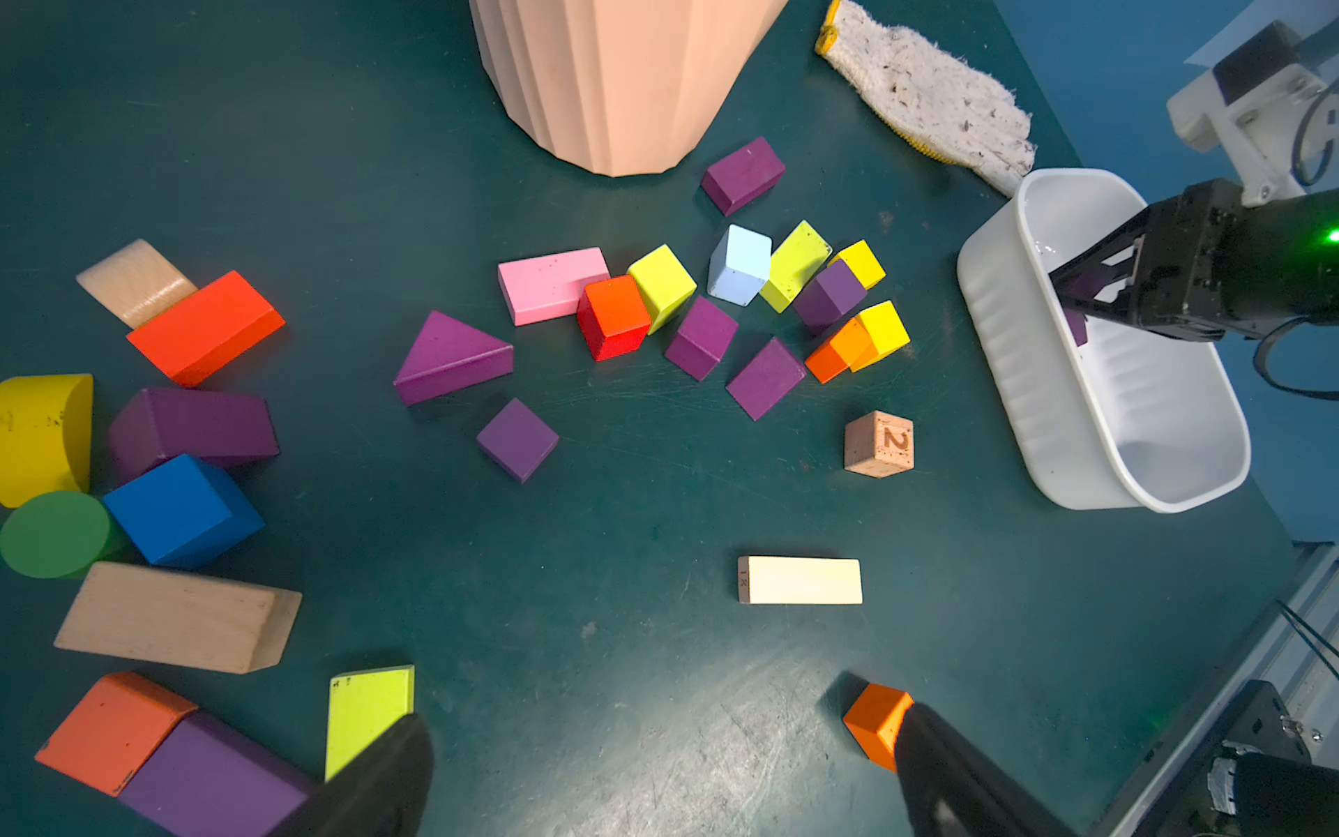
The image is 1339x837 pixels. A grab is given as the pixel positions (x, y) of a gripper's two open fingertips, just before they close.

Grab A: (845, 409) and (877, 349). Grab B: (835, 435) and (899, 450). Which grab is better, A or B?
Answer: B

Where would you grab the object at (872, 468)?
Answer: [[836, 402], [899, 495]]

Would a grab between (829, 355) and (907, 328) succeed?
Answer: No

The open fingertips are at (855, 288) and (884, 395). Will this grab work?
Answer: Yes

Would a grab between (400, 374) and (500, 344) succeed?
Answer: No

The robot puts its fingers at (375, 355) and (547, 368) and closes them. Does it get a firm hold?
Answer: Yes

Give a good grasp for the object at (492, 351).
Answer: [[387, 405], [510, 339]]

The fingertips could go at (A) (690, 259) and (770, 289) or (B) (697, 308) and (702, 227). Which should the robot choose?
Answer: A

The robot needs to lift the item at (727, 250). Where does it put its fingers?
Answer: [[683, 270], [776, 279]]

